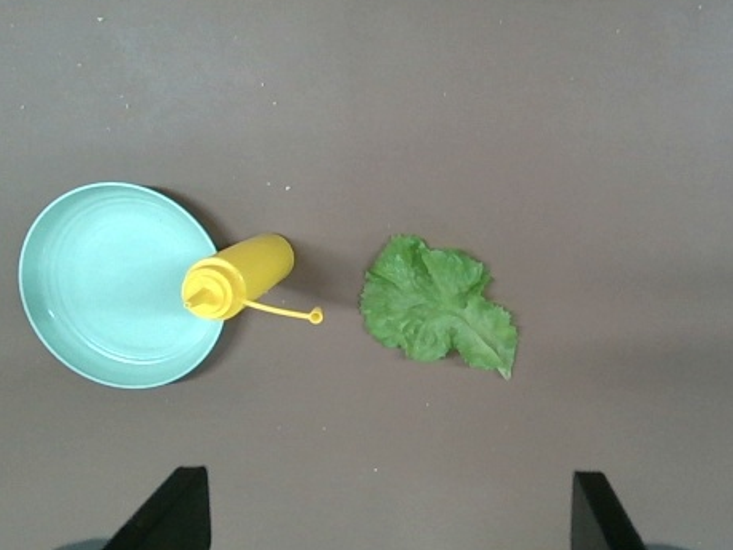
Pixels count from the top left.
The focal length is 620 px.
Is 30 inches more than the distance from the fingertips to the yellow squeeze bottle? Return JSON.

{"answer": true}

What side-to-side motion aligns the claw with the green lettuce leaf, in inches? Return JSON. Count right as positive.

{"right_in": 0.2}

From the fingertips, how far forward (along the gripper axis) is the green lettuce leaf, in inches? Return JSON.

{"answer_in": 16.2}

